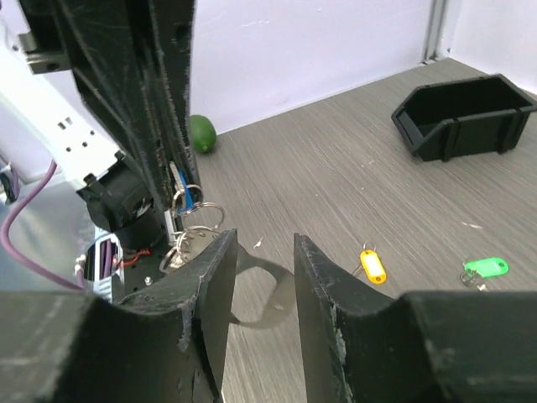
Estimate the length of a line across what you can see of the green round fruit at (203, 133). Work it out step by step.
True span ~ 7.3 cm
Endpoints: (203, 116), (203, 153)
Span in pixels = 153 - 116 = 37 px
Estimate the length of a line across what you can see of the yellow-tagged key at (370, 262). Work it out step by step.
True span ~ 4.9 cm
Endpoints: (364, 249), (381, 283)
Span in pixels = sqrt((381 - 364)**2 + (283 - 249)**2) = 38 px
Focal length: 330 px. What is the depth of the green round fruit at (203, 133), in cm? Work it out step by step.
Distance = focal length * true span / span in pixels = 330 * 7.3 / 37 = 65.1 cm
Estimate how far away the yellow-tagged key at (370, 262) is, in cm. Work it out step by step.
Distance = focal length * true span / span in pixels = 330 * 4.9 / 38 = 42.6 cm
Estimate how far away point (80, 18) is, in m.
0.114
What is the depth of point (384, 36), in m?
0.775
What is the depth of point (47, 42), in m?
0.157
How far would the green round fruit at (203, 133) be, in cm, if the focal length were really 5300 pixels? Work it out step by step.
Distance = focal length * true span / span in pixels = 5300 * 7.3 / 37 = 1045.7 cm
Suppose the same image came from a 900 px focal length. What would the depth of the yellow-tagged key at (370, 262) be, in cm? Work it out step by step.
Distance = focal length * true span / span in pixels = 900 * 4.9 / 38 = 116.1 cm
